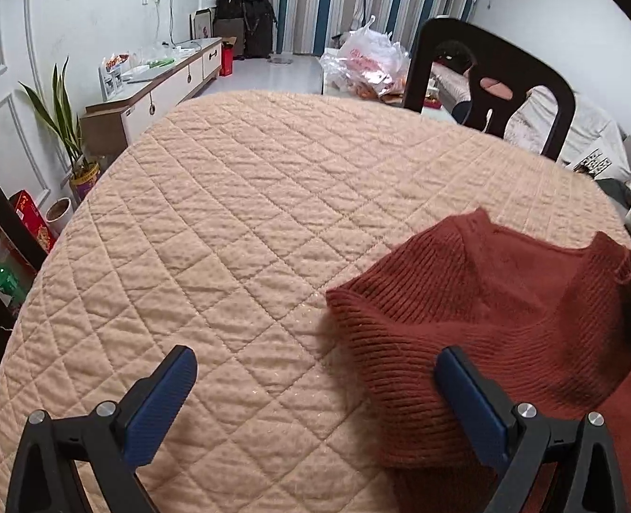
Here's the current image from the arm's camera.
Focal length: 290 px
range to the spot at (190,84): 169.4 centimetres
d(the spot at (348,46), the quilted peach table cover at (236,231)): 135.1 centimetres
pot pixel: (85,176)
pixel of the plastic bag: (368,66)
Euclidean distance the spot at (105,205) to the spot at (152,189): 4.3 centimetres
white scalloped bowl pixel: white scalloped bowl not found
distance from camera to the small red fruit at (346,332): no small red fruit in this image
